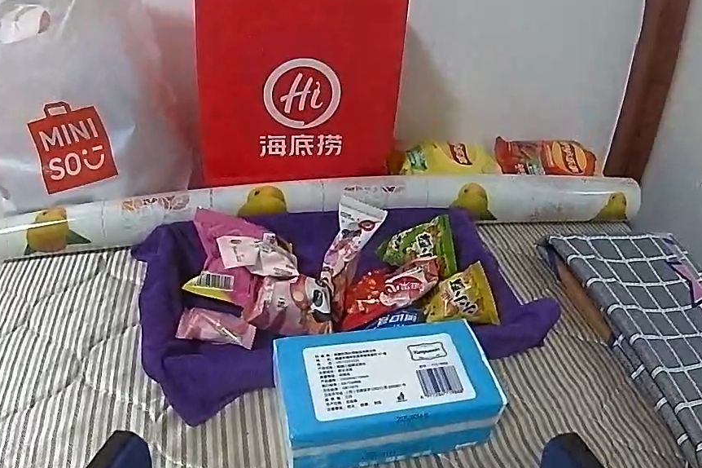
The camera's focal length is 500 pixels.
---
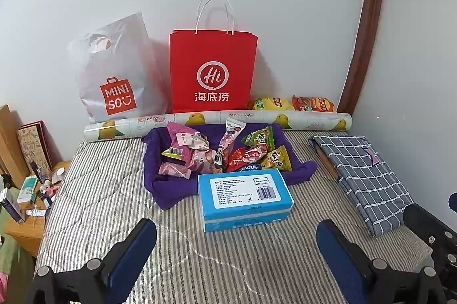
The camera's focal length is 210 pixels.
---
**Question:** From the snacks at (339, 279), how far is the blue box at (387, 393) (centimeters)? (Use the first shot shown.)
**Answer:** Around 13.8 cm.

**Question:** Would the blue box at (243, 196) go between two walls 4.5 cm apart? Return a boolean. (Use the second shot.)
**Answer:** False

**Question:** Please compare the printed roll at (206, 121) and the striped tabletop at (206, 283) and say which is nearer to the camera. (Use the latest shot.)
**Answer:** The nearer one is the striped tabletop.

